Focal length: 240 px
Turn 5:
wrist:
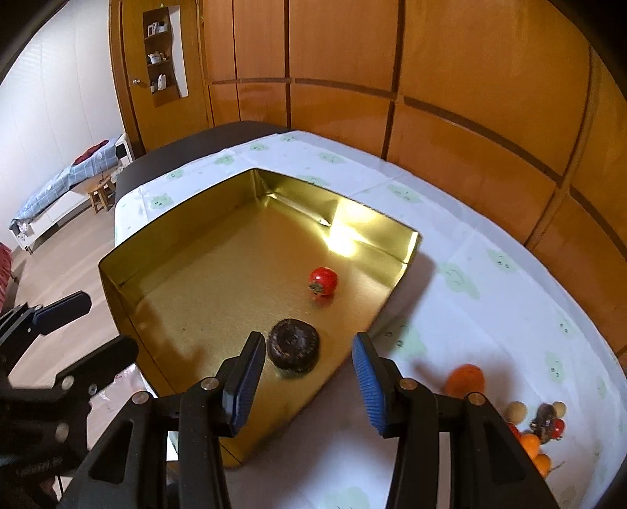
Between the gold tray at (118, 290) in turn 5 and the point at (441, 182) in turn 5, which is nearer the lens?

the gold tray at (118, 290) in turn 5

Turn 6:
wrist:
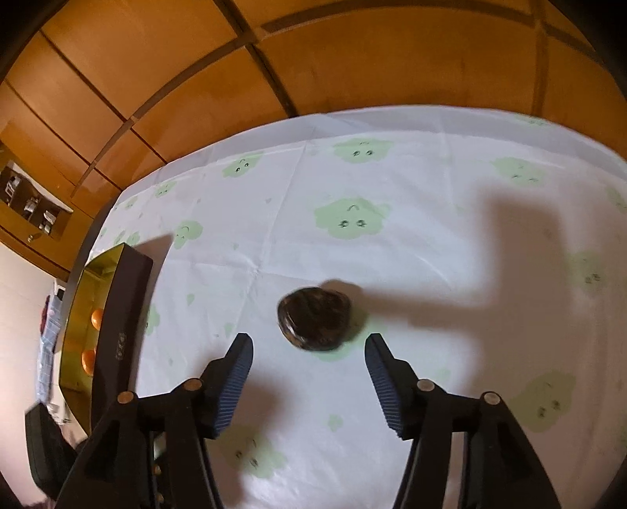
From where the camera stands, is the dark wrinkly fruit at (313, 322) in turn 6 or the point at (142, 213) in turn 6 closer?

the dark wrinkly fruit at (313, 322) in turn 6

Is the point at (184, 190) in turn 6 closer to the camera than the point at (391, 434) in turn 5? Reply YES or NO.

NO

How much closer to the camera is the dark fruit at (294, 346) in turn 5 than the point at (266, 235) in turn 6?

0.046 metres

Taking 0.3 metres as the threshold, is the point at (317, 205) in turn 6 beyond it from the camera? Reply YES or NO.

NO

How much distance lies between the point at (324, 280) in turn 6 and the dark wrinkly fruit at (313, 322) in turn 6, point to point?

0.048 metres

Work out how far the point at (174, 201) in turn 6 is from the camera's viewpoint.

0.343 metres

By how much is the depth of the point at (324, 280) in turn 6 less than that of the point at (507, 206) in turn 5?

0.134 metres

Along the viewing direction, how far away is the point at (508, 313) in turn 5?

0.230 metres

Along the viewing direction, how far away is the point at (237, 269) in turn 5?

0.270 metres

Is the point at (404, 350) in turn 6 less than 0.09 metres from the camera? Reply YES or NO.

NO

